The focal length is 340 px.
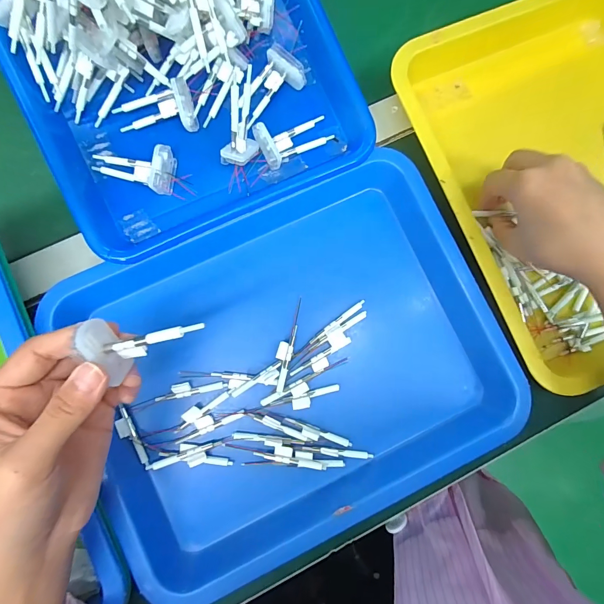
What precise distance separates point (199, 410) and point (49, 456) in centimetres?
12.8

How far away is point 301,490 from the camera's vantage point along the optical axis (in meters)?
0.291

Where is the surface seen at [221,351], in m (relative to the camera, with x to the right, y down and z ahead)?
(-0.073, 0.045, 0.304)

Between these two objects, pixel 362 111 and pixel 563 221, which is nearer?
pixel 563 221

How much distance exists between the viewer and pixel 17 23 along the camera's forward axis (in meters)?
0.240

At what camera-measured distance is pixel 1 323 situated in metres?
0.243

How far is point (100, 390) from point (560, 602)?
281mm

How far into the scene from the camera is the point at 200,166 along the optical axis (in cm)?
29.4

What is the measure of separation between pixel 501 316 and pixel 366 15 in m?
0.912

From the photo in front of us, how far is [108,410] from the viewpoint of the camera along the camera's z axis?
0.220 metres

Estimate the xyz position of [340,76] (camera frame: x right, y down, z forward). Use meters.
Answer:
(0.033, -0.190, 0.284)

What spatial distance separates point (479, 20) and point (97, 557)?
20.68 inches

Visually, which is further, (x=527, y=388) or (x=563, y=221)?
(x=527, y=388)

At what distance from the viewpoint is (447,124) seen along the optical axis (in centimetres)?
31.9

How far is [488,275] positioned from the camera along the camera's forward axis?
28.0 centimetres

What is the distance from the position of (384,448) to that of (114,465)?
0.214 m

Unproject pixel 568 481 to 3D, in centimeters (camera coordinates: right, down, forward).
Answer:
(27.7, 18.6, 35.1)

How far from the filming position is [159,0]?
24.6 centimetres

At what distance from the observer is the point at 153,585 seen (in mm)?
242

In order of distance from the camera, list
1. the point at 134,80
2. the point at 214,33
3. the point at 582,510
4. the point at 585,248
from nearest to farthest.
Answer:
the point at 585,248 < the point at 214,33 < the point at 134,80 < the point at 582,510

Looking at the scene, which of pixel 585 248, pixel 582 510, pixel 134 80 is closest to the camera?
pixel 585 248

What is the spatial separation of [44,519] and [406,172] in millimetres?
326

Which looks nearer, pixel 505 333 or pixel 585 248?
pixel 585 248
